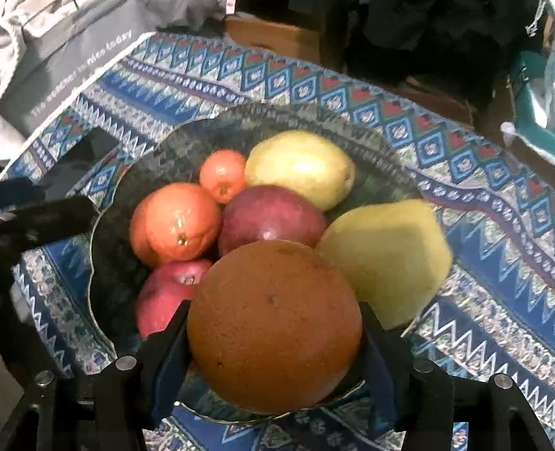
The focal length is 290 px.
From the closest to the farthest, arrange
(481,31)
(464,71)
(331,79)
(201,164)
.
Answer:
(201,164) → (331,79) → (481,31) → (464,71)

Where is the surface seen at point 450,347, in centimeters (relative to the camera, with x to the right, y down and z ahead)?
(11.2, 7.8, 15.4)

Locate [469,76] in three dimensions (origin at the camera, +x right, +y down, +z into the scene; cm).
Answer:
(42.3, -33.3, 48.5)

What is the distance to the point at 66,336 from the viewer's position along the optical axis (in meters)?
0.187

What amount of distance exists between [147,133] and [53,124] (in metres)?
0.188

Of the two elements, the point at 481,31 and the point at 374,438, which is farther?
the point at 481,31

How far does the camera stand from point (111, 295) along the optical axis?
0.195 m

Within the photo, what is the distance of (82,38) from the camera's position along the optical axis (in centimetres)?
33.3

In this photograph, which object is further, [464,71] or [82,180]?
[464,71]

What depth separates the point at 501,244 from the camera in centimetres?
17.7

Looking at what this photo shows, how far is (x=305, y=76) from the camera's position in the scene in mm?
293

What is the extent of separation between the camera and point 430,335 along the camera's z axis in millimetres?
156

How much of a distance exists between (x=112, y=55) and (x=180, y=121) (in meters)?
0.266

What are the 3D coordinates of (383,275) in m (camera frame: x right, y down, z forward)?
(0.046, 0.021, 0.119)

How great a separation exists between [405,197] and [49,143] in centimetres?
44.8

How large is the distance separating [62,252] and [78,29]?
14.88 inches

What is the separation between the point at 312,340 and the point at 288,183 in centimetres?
12.2

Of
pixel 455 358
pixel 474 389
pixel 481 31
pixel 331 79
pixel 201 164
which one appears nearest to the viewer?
pixel 474 389

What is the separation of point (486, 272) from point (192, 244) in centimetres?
20.0

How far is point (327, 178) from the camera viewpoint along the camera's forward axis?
0.187m

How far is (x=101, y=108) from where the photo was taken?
1.109ft

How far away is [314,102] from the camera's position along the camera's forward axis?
0.282 m

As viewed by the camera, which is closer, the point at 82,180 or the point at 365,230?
the point at 365,230
